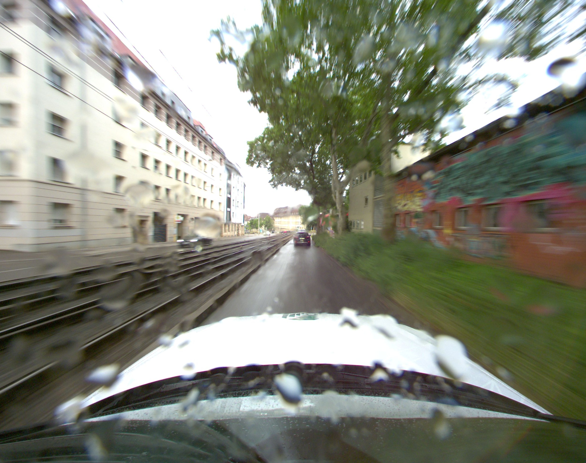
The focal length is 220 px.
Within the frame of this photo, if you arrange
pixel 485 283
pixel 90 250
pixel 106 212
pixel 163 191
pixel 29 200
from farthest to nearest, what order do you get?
pixel 163 191, pixel 106 212, pixel 90 250, pixel 29 200, pixel 485 283

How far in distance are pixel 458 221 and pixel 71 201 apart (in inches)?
933

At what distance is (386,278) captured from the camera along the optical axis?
4604 mm

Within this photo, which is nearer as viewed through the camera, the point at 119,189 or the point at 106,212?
the point at 106,212

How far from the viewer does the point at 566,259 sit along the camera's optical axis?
17.5ft

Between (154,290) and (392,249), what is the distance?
6.04m

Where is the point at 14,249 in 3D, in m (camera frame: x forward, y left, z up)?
(13.29, 17.12, -1.17)

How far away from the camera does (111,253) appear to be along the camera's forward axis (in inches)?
602

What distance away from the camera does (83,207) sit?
16.3 m

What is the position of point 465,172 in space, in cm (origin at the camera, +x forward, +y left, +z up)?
(877, -675, 229)

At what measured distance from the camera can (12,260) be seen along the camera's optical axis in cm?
1093

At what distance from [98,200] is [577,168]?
2575 cm

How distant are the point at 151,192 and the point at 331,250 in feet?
72.0

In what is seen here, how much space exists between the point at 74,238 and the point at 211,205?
25.8m

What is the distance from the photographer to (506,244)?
7015 mm

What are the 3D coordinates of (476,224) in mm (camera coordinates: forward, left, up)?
(8207, -6705, 206)

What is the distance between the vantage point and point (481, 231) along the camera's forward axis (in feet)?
26.1

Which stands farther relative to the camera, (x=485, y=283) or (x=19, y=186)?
(x=19, y=186)

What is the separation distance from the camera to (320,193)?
82.3 feet

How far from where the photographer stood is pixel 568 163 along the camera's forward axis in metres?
5.44

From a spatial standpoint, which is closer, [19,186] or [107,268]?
[107,268]

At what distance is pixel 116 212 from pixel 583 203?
27.4m

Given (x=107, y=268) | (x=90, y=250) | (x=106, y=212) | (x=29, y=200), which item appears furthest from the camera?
(x=106, y=212)
